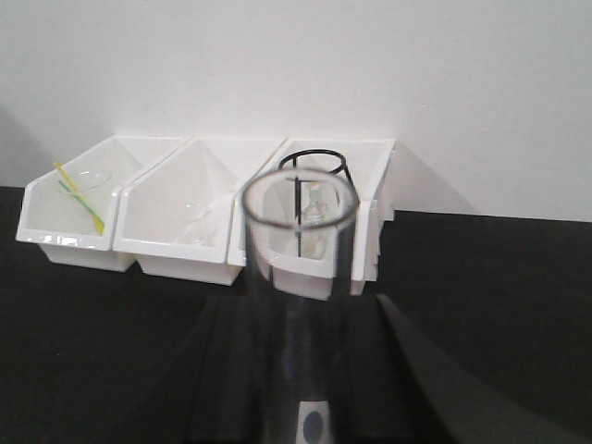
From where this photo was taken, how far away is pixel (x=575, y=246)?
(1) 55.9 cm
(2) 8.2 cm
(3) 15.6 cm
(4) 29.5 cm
(1) 55.9 cm
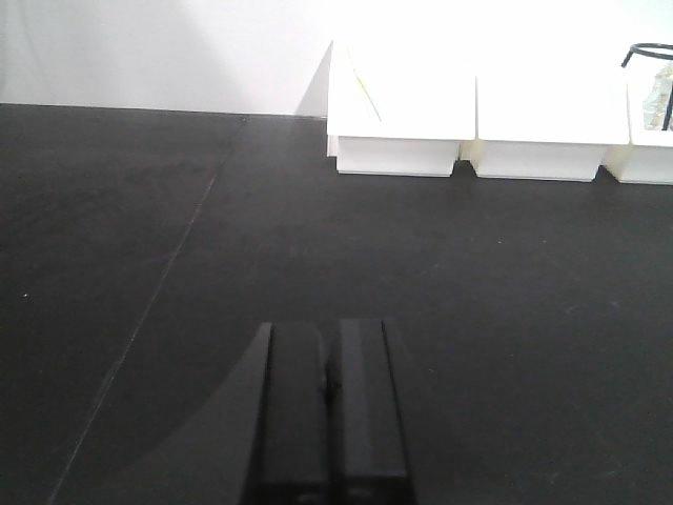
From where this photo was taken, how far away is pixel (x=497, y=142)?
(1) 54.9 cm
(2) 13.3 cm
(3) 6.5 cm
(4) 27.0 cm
(1) 54.9 cm
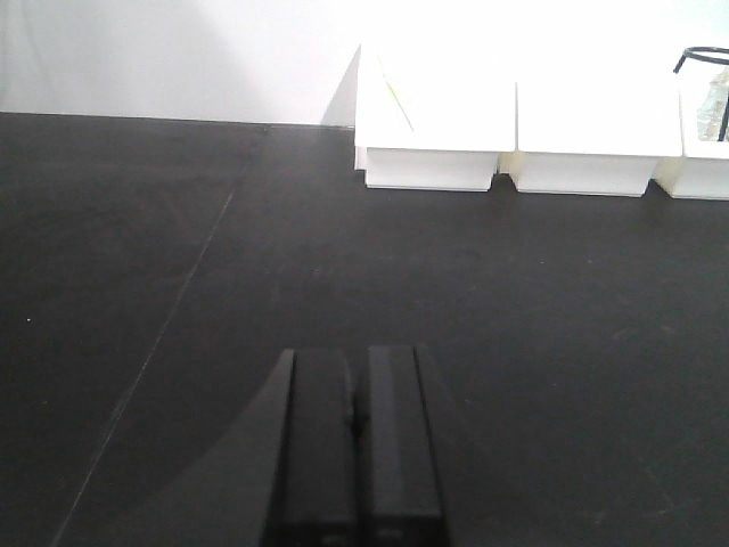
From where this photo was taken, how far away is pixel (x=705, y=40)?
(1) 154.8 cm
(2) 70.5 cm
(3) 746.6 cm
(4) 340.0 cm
(2) 70.5 cm
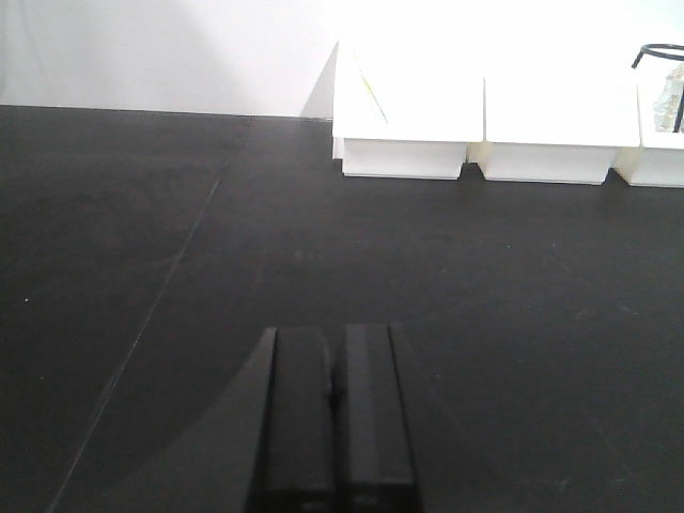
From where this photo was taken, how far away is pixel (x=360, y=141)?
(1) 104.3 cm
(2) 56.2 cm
(2) 56.2 cm
